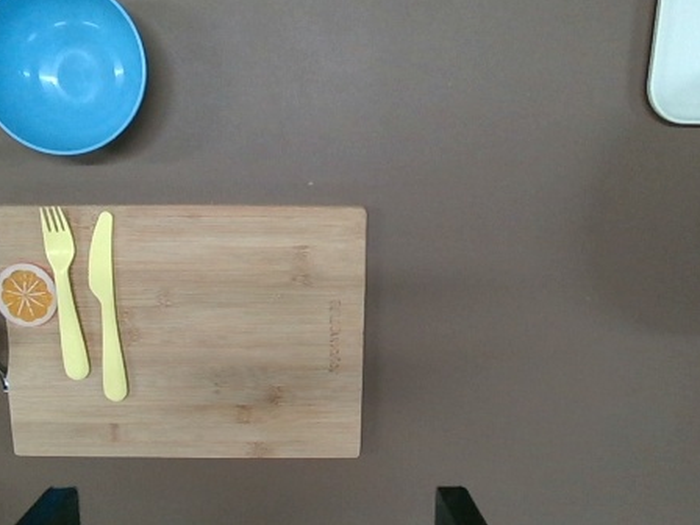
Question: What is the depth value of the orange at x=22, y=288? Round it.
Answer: 54 cm

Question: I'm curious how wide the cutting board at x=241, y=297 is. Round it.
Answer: 32 cm

